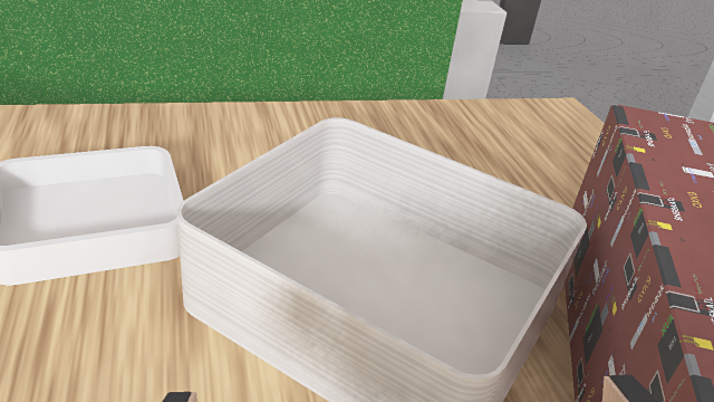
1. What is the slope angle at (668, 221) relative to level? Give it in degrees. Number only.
0
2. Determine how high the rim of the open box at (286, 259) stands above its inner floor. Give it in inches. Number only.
2.0
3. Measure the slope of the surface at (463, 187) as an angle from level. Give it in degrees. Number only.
90
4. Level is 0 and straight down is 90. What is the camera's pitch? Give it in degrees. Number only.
34
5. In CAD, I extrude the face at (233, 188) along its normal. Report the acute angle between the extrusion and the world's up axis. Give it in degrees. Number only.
90
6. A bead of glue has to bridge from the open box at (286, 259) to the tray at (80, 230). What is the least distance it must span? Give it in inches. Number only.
0.8
